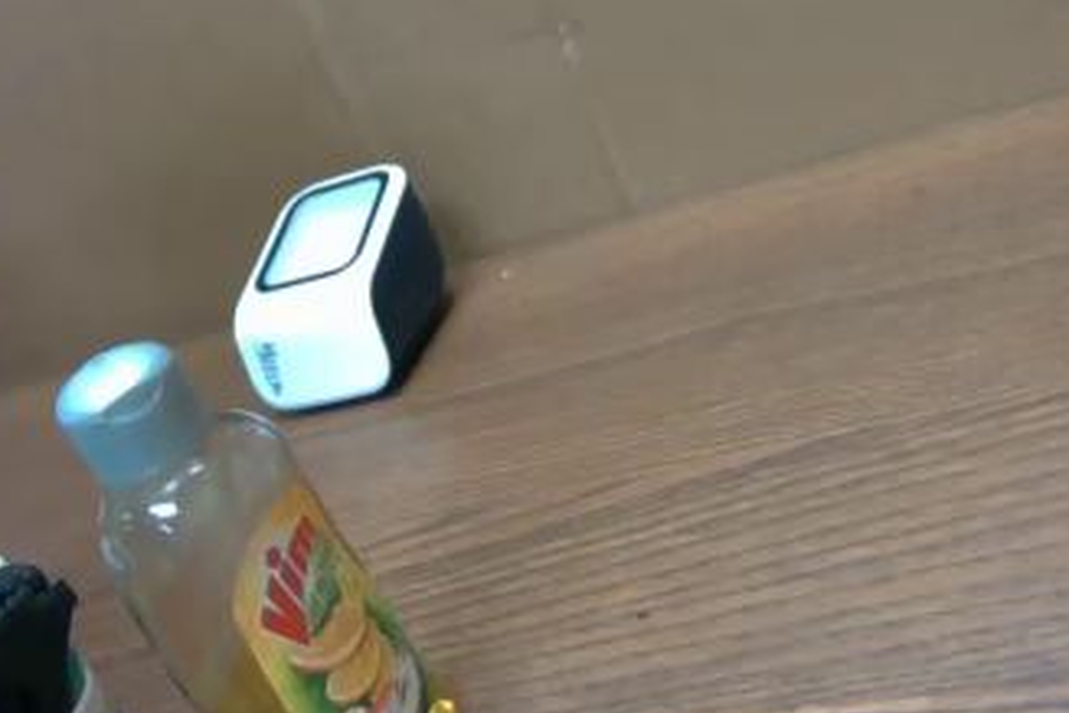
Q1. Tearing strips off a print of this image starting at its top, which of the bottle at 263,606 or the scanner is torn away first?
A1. the scanner

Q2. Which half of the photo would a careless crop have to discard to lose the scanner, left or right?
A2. left

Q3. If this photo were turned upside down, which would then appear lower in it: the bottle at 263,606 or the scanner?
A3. the scanner

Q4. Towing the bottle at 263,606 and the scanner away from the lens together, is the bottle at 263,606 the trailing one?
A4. yes

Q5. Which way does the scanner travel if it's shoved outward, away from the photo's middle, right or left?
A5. left

